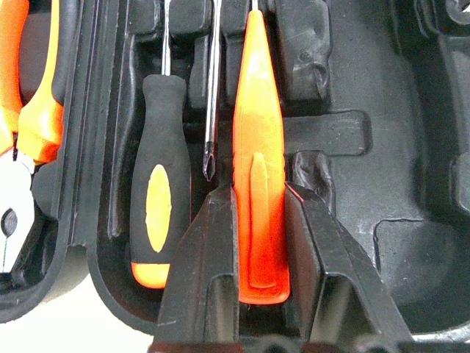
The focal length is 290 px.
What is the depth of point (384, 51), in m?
0.115
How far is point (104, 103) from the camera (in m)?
0.108
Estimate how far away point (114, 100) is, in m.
0.111
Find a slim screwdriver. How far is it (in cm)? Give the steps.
Position in the image: (258, 176)
Edges: (232, 158), (284, 156)
Apparent size = sqrt((284 - 232)^2 + (158 - 156)^2) = 52 px
Real size: about 1.6 cm
Depth = focal length * real size / apparent size = 290 * 1.6 / 52 = 8.9 cm
